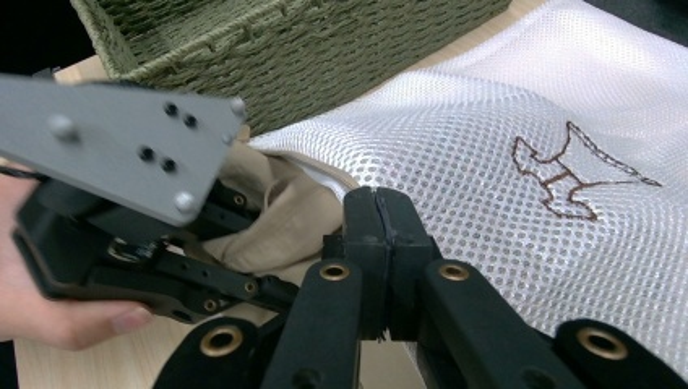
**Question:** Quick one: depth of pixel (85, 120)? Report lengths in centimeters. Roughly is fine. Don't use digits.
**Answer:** nine centimetres

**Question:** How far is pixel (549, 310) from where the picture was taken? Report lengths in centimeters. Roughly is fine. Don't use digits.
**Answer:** seventeen centimetres

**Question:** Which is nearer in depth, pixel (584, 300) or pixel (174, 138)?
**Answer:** pixel (174, 138)

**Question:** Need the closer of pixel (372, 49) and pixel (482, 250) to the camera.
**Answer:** pixel (482, 250)

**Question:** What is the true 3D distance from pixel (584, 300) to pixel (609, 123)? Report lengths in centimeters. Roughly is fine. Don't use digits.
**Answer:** eighteen centimetres

